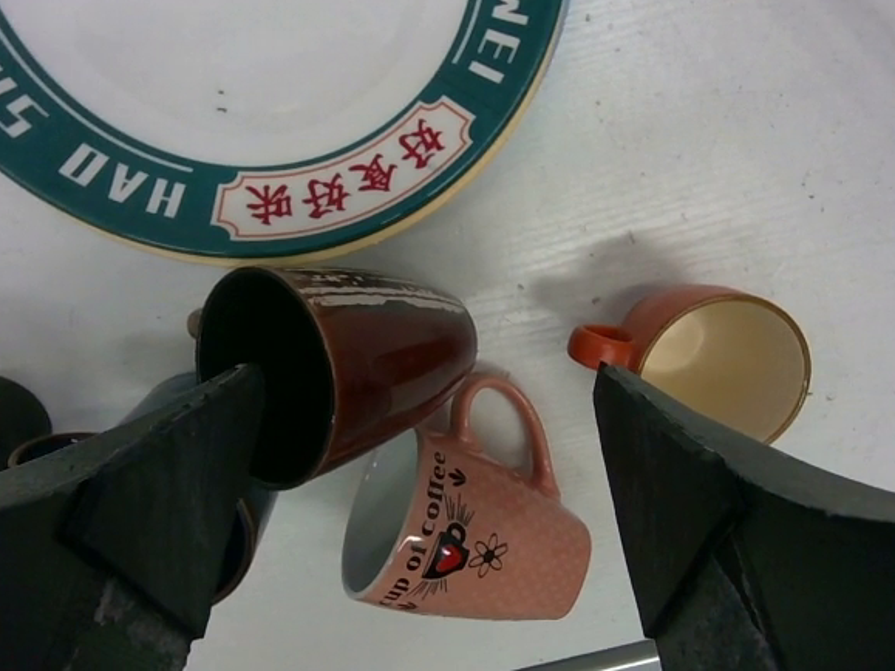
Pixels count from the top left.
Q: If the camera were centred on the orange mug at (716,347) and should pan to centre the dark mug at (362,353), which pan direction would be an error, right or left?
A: right
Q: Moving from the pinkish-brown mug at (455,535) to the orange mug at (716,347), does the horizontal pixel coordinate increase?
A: yes
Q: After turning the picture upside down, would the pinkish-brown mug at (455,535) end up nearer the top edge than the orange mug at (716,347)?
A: yes
